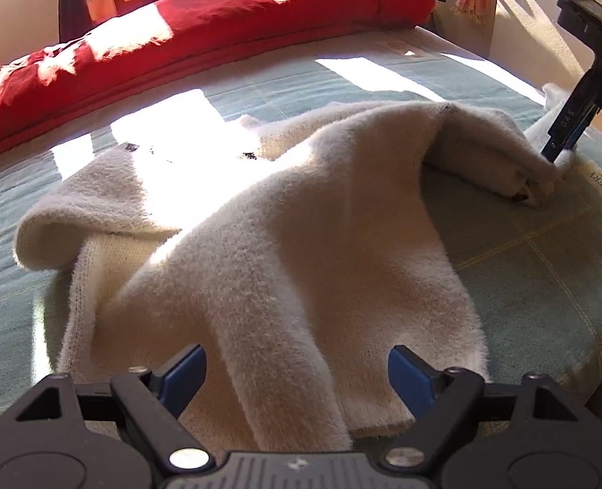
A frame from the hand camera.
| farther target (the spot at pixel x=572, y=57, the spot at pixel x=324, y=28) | spot at pixel x=572, y=57 |
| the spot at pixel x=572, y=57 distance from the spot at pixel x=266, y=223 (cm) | 180.4 |
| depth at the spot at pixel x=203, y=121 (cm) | 56.8 |
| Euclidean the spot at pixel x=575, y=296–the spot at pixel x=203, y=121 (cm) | 57.6 |
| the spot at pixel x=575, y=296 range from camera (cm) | 29.9 |
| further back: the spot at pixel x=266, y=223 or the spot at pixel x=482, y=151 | spot at pixel x=482, y=151 |
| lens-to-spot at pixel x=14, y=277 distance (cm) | 35.8 |
